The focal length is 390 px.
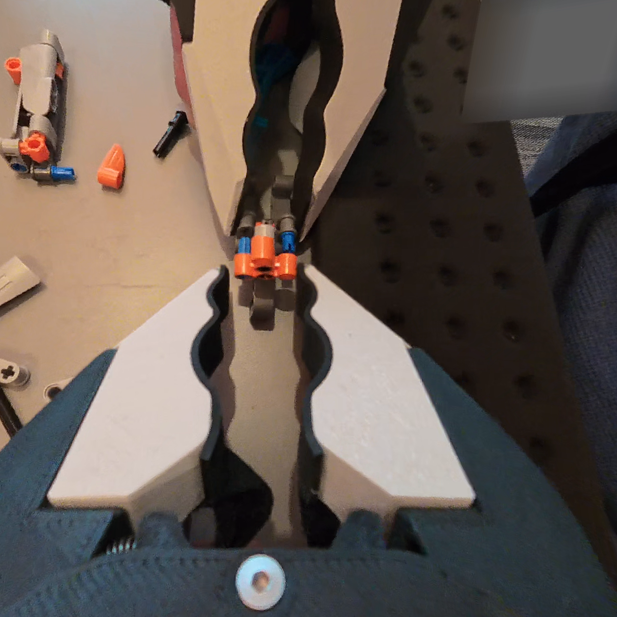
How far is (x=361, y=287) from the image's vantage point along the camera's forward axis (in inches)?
6.03

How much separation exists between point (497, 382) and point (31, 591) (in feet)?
0.487

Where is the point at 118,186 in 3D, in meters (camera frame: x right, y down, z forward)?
(-0.084, -0.053, 0.163)

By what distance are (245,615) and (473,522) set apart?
37 millimetres

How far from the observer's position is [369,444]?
2.86 inches

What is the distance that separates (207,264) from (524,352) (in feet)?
0.426

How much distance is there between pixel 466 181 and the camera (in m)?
0.180

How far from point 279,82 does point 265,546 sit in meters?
0.207

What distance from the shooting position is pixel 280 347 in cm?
16.0

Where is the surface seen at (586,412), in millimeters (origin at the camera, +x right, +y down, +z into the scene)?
(119, 45, 186)

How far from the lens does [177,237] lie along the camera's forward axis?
165 millimetres

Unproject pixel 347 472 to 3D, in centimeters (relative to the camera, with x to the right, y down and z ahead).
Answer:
(0.6, 2.8, 6.8)

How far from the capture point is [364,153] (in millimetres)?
174

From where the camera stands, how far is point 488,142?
191 millimetres

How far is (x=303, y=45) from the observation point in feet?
0.622

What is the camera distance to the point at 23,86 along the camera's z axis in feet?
0.512
